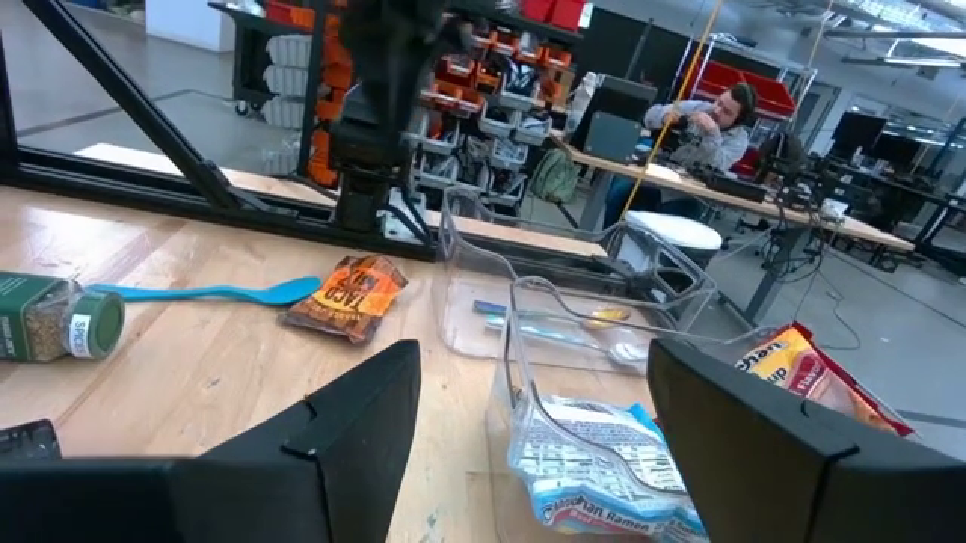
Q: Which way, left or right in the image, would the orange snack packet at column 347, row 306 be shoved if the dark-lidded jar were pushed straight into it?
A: right
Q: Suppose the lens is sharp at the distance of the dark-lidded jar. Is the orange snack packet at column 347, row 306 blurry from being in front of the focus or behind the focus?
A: behind the focus
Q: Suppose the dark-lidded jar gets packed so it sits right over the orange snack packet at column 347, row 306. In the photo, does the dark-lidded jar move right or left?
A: right
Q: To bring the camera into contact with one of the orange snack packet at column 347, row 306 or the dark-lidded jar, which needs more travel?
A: the orange snack packet
